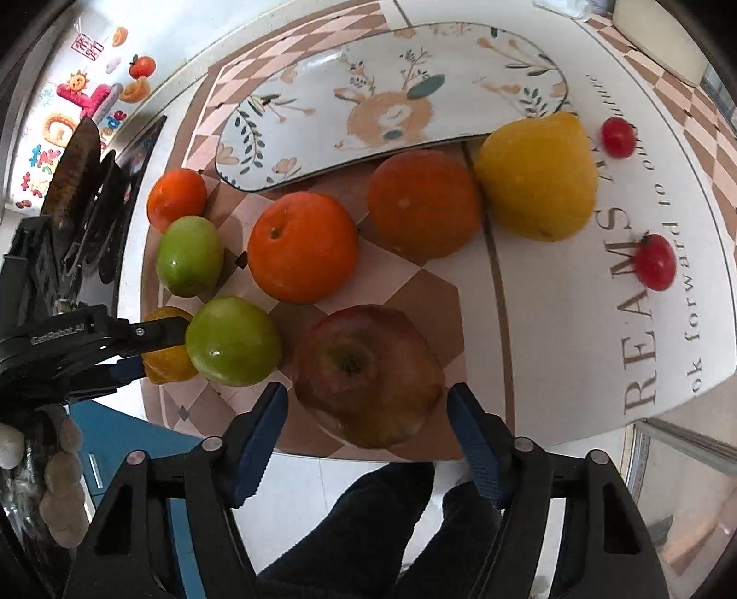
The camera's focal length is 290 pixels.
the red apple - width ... 5 centimetres
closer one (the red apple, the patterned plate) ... the red apple
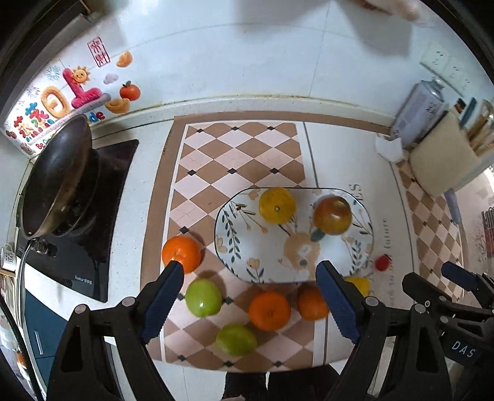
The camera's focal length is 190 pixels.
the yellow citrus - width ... 6 centimetres
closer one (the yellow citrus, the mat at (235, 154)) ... the yellow citrus
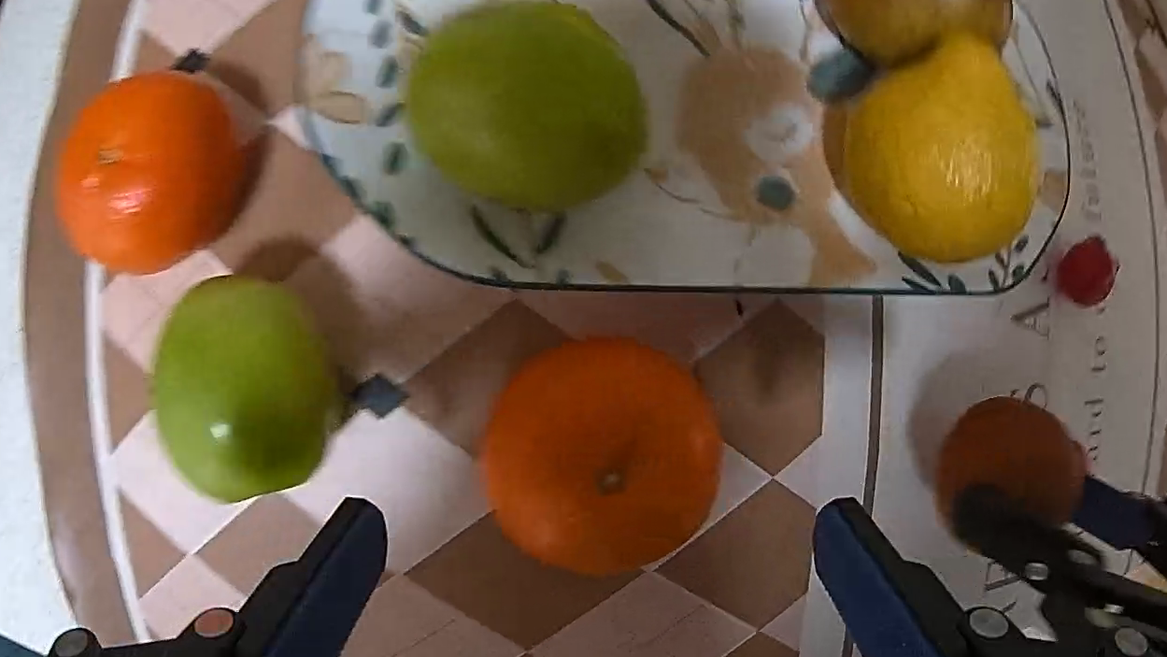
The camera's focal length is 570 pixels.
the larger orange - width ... 6 centimetres
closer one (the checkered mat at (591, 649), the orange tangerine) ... the orange tangerine
